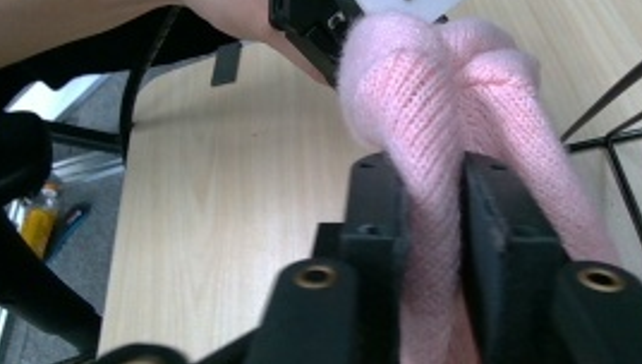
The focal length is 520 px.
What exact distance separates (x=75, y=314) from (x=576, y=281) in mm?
619

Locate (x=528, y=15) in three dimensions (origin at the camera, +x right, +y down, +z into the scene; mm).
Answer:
(147, -118, 350)

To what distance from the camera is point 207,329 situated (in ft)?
1.044

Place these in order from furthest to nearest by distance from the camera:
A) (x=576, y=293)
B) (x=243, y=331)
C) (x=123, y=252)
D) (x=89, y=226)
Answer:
(x=89, y=226), (x=123, y=252), (x=243, y=331), (x=576, y=293)

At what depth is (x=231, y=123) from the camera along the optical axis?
15.65 inches

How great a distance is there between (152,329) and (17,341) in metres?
1.153

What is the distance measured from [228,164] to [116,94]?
1.275 m

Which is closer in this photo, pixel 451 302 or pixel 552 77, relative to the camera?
pixel 451 302

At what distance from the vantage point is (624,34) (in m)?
0.316

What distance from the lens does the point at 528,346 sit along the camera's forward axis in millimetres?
74

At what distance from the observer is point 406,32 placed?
10.6cm

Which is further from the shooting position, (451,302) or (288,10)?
(288,10)

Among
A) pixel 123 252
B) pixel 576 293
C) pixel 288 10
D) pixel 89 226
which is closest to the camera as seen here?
pixel 576 293

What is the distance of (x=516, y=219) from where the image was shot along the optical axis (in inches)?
2.92

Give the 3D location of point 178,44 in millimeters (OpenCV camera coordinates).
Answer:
(-340, -334, 1283)

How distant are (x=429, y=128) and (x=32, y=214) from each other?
140.3 centimetres

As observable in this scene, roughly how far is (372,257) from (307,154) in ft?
0.936

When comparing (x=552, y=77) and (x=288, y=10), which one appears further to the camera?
(x=552, y=77)

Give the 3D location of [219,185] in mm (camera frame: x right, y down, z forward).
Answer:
(-69, 2, 371)

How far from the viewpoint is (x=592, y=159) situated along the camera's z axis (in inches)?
11.15

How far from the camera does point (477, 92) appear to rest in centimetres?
8.7

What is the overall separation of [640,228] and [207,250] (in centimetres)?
25.6

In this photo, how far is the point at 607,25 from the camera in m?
0.325
